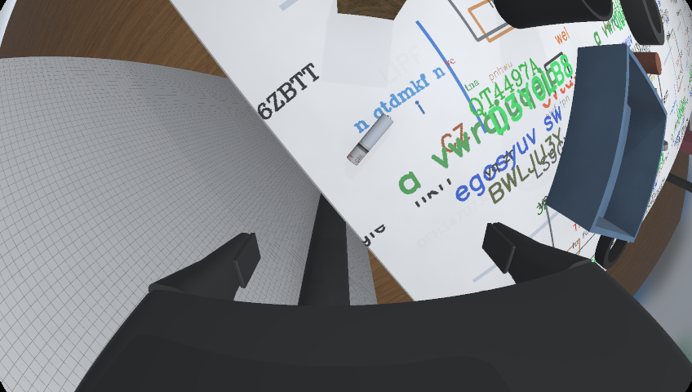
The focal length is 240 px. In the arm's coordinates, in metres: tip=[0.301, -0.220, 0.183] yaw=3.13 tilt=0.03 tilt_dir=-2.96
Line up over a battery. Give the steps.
Battery: at (370, 139)
Where the gripper would land: (358, 174)
Error right in the picture: about 0.009 m
Error up in the picture: about 0.029 m
Picture right, in the arm's axes = (cos(yaw), sin(yaw)) = (cos(3.13), sin(3.13)) = (-1.000, 0.012)
Picture up, in the arm's axes = (-sin(yaw), cos(yaw)) = (-0.012, -1.000)
Move = error right * picture right + error up * picture up = 0.009 * (-1.000, 0.012) + 0.029 * (-0.012, -1.000) = (-0.009, -0.029) m
Goal = tip + move = (0.301, -0.220) + (-0.009, -0.029) = (0.292, -0.249) m
Length of the move = sqrt((-0.009)^2 + (-0.029)^2) = 0.030 m
Lined up to begin with (within 0.02 m)? 0.030 >= 0.02, so no
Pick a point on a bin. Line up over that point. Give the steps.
Bin: at (601, 144)
Where the gripper would land: (358, 174)
Error right in the picture: about 0.232 m
Error up in the picture: about 0.041 m
Picture right, in the arm's axes = (cos(yaw), sin(yaw)) = (cos(3.13), sin(3.13)) = (-1.000, 0.012)
Picture up, in the arm's axes = (-sin(yaw), cos(yaw)) = (-0.012, -1.000)
Move = error right * picture right + error up * picture up = 0.232 * (-1.000, 0.012) + 0.041 * (-0.012, -1.000) = (-0.232, -0.038) m
Goal = tip + move = (0.301, -0.220) + (-0.232, -0.038) = (0.069, -0.258) m
Length of the move = sqrt((-0.232)^2 + (-0.038)^2) = 0.235 m
Lined up to begin with (within 0.02 m)? 0.235 >= 0.02, so no
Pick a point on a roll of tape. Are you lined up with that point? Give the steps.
Roll of tape: at (605, 248)
Where the gripper would land: (358, 174)
Error right in the picture: about 0.397 m
Error up in the picture: about -0.119 m
Picture right, in the arm's axes = (cos(yaw), sin(yaw)) = (cos(3.13), sin(3.13)) = (-1.000, 0.012)
Picture up, in the arm's axes = (-sin(yaw), cos(yaw)) = (-0.012, -1.000)
Move = error right * picture right + error up * picture up = 0.397 * (-1.000, 0.012) + (-0.119) * (-0.012, -1.000) = (-0.396, 0.124) m
Goal = tip + move = (0.301, -0.220) + (-0.396, 0.124) = (-0.095, -0.096) m
Length of the move = sqrt((-0.396)^2 + 0.124^2) = 0.415 m
Lined up (within 0.02 m)? 0.415 >= 0.02, so no
